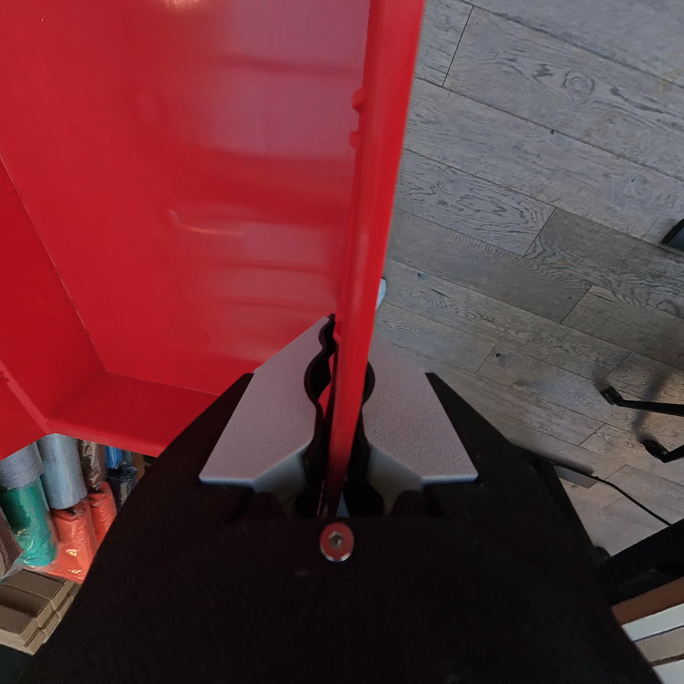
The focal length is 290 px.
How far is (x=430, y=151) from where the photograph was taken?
897mm

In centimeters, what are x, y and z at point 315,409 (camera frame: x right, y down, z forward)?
(-0.8, 1.9, 8.2)

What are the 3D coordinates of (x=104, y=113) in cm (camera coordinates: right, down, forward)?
(-10.6, -10.2, 12.8)

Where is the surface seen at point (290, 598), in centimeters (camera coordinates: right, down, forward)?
(-0.8, 3.9, 4.4)

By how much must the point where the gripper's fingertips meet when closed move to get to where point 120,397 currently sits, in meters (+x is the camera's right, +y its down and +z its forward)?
(-0.160, 0.054, 0.057)

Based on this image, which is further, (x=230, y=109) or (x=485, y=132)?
(x=485, y=132)

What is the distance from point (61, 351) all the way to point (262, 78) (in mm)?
208

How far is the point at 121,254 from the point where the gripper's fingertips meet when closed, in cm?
13.2

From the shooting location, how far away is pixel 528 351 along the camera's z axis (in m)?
1.17

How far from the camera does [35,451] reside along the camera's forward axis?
0.43 meters

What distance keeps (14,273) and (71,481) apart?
0.55 metres

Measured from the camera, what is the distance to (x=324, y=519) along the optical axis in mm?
53

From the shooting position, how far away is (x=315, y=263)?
15.0 cm

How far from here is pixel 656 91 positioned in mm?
752

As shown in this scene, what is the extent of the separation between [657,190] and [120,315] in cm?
134.0

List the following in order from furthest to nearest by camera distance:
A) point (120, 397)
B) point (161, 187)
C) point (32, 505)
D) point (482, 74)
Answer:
point (482, 74)
point (32, 505)
point (120, 397)
point (161, 187)

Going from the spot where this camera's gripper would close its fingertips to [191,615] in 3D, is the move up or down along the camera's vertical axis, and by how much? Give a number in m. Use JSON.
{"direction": "down", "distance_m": 0.053}

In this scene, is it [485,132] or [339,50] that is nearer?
[339,50]

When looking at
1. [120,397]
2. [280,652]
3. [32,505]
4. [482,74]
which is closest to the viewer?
[280,652]

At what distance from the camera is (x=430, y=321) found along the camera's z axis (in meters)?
1.17

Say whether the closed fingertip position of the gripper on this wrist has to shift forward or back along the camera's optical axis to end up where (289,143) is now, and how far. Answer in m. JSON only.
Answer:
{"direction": "back", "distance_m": 0.030}

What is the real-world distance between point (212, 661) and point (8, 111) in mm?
225

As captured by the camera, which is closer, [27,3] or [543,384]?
[27,3]

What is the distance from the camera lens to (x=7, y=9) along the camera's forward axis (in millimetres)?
114

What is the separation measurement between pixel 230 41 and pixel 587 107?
44.18 inches

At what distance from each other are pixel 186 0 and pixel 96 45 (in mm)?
44

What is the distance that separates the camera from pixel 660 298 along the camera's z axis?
99.0cm
